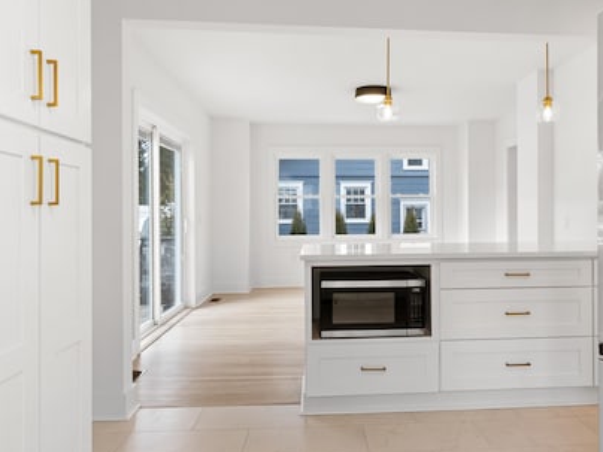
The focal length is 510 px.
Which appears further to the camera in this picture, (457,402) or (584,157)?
(584,157)

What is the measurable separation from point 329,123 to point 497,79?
313 cm

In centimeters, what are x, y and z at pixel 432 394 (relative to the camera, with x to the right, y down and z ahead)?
(79, 101, 300)

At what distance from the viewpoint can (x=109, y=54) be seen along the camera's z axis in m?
3.06

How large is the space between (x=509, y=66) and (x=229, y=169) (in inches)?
168

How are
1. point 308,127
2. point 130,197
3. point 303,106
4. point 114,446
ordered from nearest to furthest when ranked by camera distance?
point 114,446 → point 130,197 → point 303,106 → point 308,127

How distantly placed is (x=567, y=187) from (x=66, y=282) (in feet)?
13.7

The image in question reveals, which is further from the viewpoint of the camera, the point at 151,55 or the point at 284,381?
the point at 151,55

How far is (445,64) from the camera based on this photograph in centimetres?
490

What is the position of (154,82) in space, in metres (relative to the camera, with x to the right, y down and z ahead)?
(-1.33, -1.31, 4.89)

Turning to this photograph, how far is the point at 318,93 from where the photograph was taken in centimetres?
610

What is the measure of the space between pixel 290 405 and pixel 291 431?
1.27 feet

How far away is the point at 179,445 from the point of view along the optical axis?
2.67 m

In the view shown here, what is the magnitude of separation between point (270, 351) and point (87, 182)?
2.80m

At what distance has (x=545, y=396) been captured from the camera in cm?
301

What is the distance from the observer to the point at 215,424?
9.55 ft

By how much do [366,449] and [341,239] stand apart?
222 inches

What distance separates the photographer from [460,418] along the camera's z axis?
2861 mm

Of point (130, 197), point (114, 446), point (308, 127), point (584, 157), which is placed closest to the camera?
point (114, 446)

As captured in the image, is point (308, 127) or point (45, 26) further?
point (308, 127)

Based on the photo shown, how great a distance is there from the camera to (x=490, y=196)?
7.54 meters

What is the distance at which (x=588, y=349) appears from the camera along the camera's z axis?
297 cm

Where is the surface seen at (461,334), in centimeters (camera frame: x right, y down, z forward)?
(96, 65, 297)
